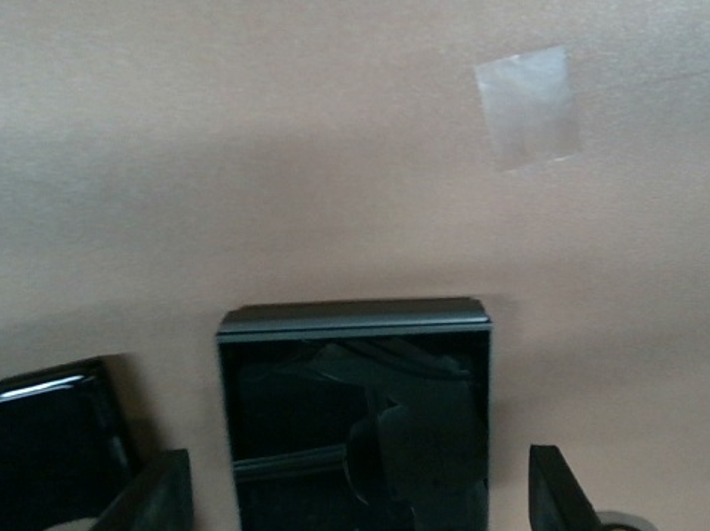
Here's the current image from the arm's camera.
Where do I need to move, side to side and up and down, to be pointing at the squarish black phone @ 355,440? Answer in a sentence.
The move is 1 mm left and 10 mm up.
